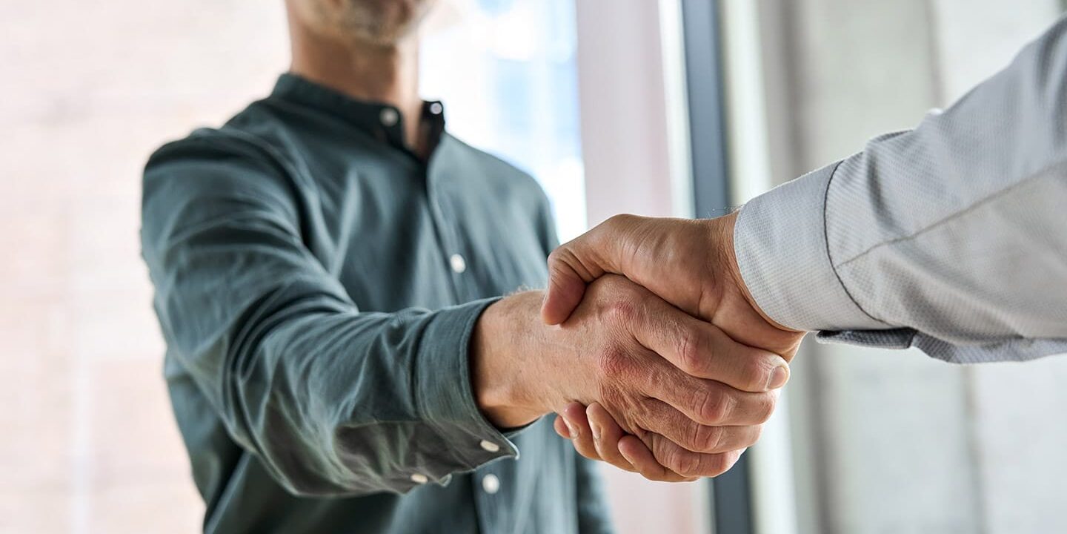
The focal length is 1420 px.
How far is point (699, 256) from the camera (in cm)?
78.4
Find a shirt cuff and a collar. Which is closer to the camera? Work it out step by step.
Shirt cuff: at (456, 390), depth ≈ 82.3 cm
Collar: at (359, 109), depth ≈ 116.3 cm
Compare the depths: 82.3 < 116.3
Answer: shirt cuff
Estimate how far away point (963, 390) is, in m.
1.18
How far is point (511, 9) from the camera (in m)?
1.48
